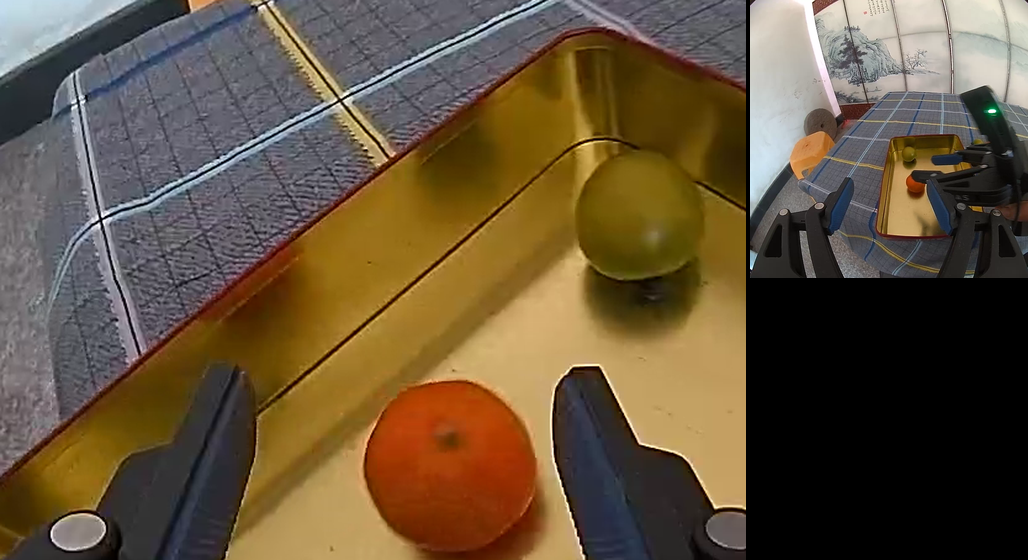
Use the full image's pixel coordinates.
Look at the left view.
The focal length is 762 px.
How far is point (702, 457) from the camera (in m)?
0.174
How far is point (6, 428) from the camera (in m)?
1.042
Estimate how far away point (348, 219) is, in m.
0.201
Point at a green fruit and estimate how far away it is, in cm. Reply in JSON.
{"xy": [639, 213], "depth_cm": 19.4}
